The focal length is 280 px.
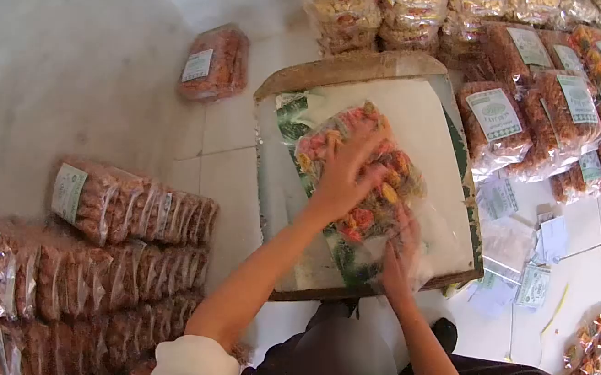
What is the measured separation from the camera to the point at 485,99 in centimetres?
43.9

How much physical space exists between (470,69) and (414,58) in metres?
0.283

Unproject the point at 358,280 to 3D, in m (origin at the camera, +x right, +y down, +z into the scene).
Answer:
(0.097, 0.156, 0.446)

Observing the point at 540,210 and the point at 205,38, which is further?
the point at 205,38

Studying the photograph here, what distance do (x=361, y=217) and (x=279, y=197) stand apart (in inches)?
6.09

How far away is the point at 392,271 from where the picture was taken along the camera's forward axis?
1.266 ft

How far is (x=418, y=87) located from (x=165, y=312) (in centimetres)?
69.7

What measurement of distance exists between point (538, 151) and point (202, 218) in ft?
2.549

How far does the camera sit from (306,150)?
1.533 ft

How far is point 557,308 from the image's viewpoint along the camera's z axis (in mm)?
461

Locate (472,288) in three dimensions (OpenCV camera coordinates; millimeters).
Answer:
(402, 238, 537)

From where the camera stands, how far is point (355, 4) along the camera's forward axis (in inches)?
18.92

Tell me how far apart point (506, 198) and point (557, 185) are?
191 millimetres

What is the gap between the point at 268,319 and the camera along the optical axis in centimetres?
62.8

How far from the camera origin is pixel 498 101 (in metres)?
0.433

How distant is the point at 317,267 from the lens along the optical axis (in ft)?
1.541

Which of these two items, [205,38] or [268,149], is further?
[205,38]

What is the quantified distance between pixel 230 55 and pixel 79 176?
552 millimetres

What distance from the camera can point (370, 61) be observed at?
453mm

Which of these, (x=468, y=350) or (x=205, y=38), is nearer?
(x=468, y=350)

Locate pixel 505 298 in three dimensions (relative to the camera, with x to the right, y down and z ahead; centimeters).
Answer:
(50.0, 27.2, 51.0)
